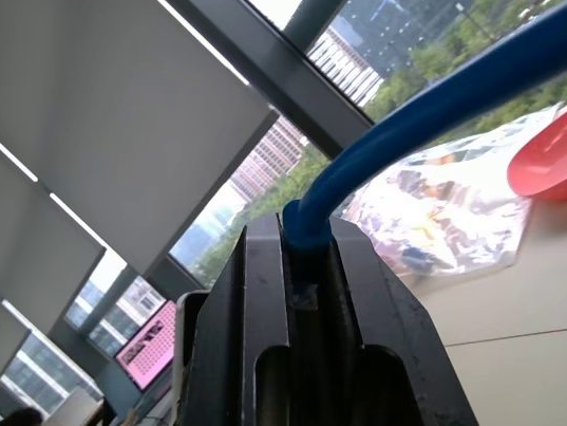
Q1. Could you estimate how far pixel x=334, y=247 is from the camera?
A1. 7.7 centimeters

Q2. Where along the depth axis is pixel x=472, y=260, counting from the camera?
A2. 49.4 centimeters

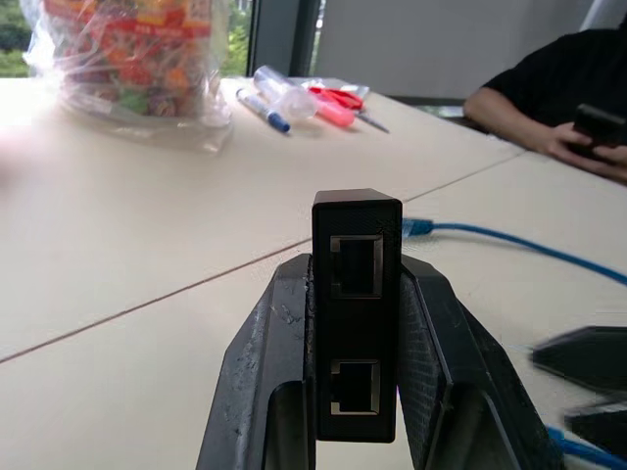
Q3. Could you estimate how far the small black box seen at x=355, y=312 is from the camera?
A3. 8.3 centimeters

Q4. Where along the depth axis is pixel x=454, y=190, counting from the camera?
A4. 37.8 centimeters

